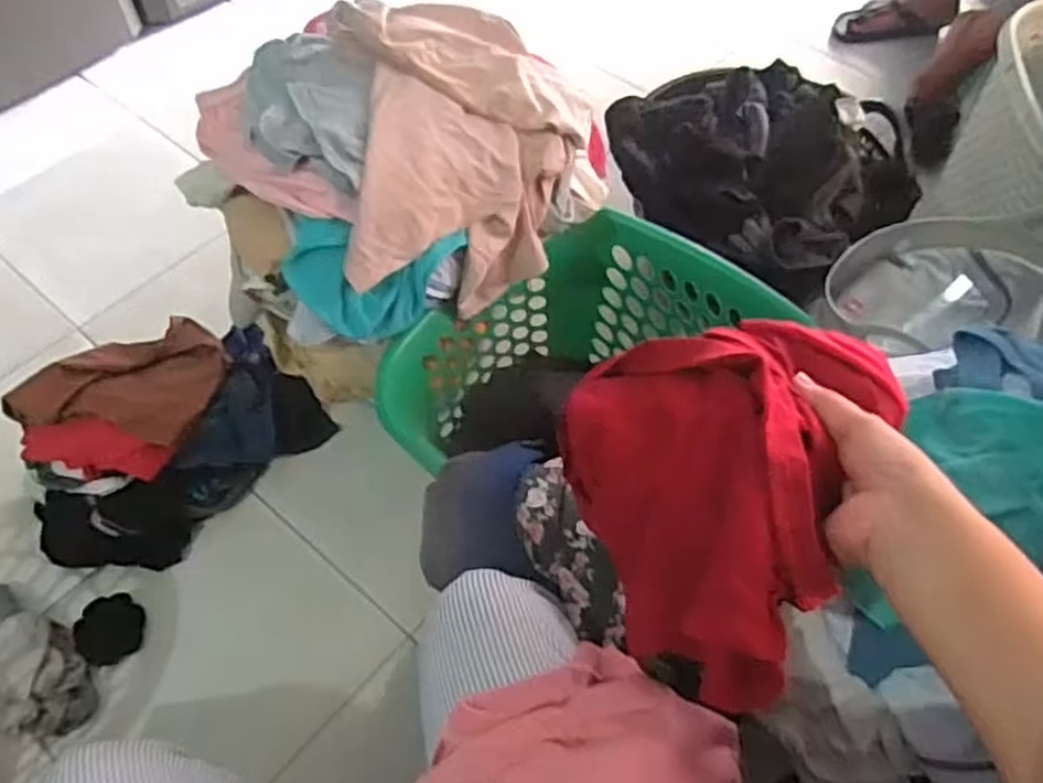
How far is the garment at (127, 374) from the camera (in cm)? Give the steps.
Edges: (12, 420), (221, 341)
Physical span: about 30.3 cm
Span in pixels = sqrt((221 - 12)^2 + (420 - 341)^2) = 223 px
Focal length: about 800 px
Distance = focal length * physical span / span in pixels = 800 * 30.3 / 223 = 108.7 cm
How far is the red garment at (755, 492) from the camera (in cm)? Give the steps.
Edges: (738, 324), (738, 714)
Physical span: about 25.0 cm
Span in pixels = 714 - 324 = 390 px
Distance = focal length * physical span / span in pixels = 800 * 25.0 / 390 = 51.3 cm
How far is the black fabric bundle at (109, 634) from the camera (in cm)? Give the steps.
Edges: (71, 631), (145, 630)
Physical span: about 9.8 cm
Span in pixels = sqrt((145 - 71)^2 + (631 - 630)^2) = 74 px
Distance = focal length * physical span / span in pixels = 800 * 9.8 / 74 = 105.9 cm
